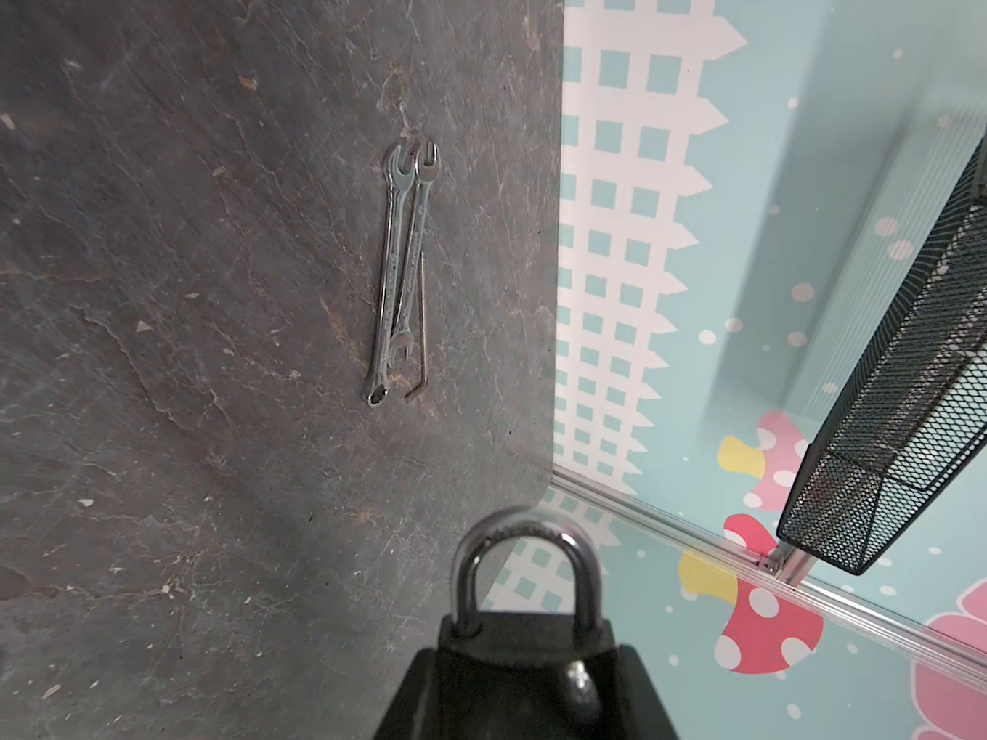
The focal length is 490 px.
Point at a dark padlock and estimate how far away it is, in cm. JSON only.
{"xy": [526, 667], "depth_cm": 8.3}
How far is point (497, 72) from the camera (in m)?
0.38
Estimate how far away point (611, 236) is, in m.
0.61
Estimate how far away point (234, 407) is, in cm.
26.6
